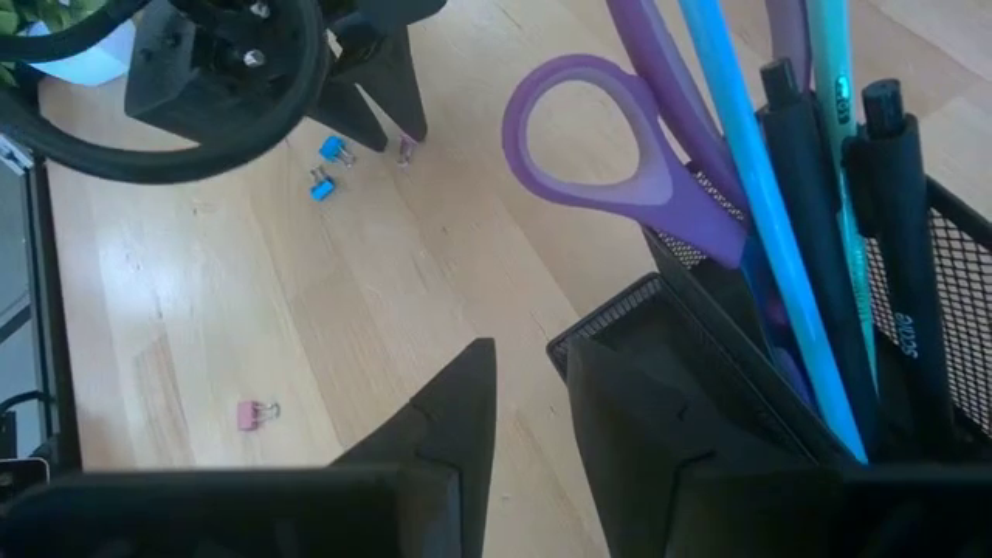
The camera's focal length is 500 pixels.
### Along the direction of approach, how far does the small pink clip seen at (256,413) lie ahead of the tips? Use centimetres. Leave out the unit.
14.2

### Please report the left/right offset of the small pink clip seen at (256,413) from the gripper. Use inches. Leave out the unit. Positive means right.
-5.8

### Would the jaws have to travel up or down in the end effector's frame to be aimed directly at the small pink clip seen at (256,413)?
down

